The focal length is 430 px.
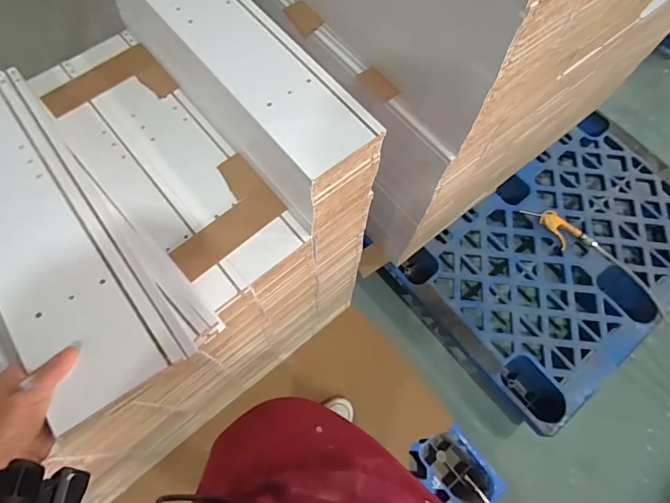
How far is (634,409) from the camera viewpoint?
1.303 meters

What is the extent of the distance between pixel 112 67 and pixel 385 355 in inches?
35.58

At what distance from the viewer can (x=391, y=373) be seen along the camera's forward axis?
1163 mm

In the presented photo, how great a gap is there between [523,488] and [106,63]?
1473mm

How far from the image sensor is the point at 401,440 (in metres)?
1.124

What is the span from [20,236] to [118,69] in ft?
1.445

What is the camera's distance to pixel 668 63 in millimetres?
1732

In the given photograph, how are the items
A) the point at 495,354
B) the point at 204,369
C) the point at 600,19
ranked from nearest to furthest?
1. the point at 600,19
2. the point at 204,369
3. the point at 495,354

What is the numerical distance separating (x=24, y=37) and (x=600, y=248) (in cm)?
263.4

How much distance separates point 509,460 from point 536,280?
535 mm

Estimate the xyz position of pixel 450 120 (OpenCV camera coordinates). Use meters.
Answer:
(0.185, -0.209, 0.694)

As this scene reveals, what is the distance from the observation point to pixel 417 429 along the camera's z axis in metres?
1.131

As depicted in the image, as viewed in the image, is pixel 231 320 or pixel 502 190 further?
pixel 502 190

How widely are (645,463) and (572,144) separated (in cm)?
100.5

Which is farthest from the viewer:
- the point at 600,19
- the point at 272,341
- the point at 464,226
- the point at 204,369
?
the point at 464,226

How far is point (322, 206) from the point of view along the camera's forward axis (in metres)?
0.596

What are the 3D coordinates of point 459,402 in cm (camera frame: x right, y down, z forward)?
(37.9, 45.8, 132.2)

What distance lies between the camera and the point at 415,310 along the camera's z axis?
1383mm

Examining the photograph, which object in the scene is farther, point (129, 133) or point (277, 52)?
point (129, 133)

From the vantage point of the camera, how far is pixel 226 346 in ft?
2.645

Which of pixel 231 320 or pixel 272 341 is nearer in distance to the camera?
pixel 231 320

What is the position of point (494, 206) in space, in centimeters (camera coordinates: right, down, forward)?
(50.9, -14.4, 138.5)

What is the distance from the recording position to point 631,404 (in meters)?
1.302
